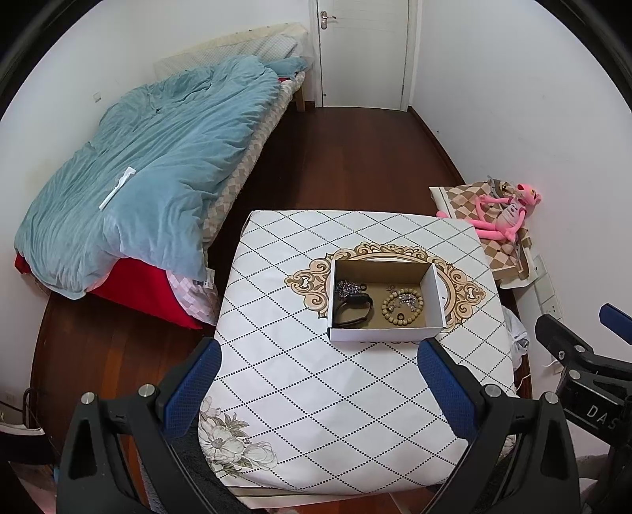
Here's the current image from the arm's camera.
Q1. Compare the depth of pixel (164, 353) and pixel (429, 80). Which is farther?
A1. My answer is pixel (429, 80).

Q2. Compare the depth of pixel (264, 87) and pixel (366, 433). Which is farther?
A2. My answer is pixel (264, 87).

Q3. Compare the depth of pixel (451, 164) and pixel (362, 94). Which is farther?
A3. My answer is pixel (362, 94).

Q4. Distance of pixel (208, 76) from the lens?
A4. Looks like 1.22 m.

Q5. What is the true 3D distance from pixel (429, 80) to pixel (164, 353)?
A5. My estimate is 2.44 m.

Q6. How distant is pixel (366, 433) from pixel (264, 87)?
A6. My estimate is 1.30 m.

